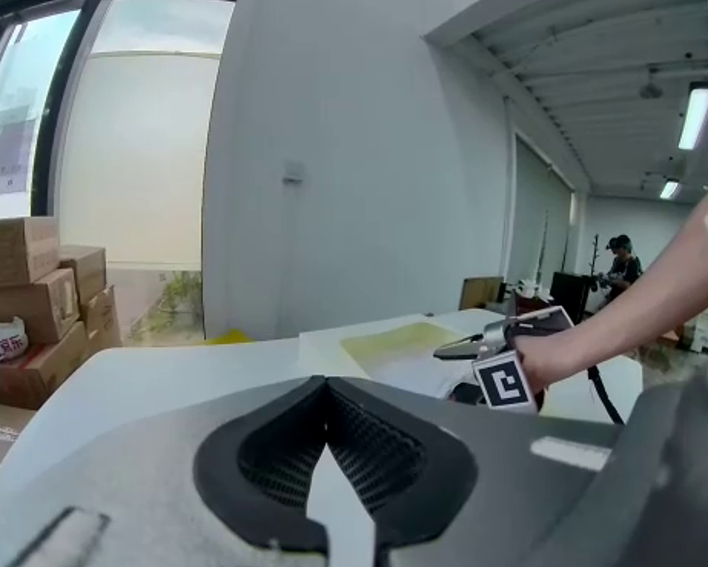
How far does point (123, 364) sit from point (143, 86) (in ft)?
4.66

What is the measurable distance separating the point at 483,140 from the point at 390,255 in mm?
1278

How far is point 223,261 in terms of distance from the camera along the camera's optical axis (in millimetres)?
844

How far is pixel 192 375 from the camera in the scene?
1.063 feet

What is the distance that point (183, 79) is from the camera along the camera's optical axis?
76.5 cm

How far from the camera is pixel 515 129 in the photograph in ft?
6.33

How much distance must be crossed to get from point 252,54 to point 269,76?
132mm

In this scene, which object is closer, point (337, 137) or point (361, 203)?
point (337, 137)

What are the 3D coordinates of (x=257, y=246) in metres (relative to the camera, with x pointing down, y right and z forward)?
(-0.154, -0.407, 0.914)

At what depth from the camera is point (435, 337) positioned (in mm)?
509

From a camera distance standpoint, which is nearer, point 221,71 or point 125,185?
point 221,71

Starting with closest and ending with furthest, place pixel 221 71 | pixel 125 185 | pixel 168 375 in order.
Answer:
1. pixel 168 375
2. pixel 221 71
3. pixel 125 185

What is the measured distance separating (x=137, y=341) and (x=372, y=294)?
54.07 inches

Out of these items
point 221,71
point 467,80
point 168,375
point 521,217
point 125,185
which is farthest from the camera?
point 521,217

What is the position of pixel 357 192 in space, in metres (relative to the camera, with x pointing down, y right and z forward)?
(-0.445, 0.021, 1.091)

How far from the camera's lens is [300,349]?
0.42m

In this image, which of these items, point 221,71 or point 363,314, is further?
point 363,314

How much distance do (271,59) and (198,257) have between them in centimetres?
104.8

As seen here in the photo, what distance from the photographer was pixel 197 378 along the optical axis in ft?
1.05

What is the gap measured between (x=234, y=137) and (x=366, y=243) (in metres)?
0.79

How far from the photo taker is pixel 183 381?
30.4cm

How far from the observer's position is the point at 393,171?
117.2cm

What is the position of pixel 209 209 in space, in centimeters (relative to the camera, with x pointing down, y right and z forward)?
(-28.5, -55.8, 76.7)
